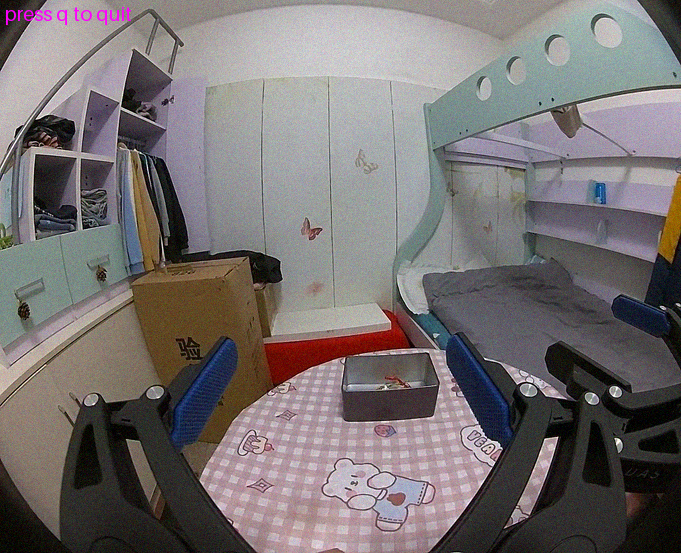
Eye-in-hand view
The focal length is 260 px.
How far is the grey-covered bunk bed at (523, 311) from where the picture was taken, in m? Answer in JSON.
{"value_m": 1.01}
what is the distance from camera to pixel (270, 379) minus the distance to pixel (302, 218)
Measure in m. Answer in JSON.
{"value_m": -0.29}
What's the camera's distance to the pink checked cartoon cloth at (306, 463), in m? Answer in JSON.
{"value_m": 0.27}
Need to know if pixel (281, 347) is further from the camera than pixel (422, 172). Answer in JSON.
{"value": false}
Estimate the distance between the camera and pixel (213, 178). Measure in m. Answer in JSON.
{"value_m": 1.35}
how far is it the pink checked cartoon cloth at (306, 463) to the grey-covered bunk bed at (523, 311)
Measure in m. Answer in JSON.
{"value_m": 1.16}
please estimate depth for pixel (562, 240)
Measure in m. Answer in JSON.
{"value_m": 1.36}
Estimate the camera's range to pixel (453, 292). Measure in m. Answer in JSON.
{"value_m": 1.29}
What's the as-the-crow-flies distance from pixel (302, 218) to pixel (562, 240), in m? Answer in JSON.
{"value_m": 1.77}
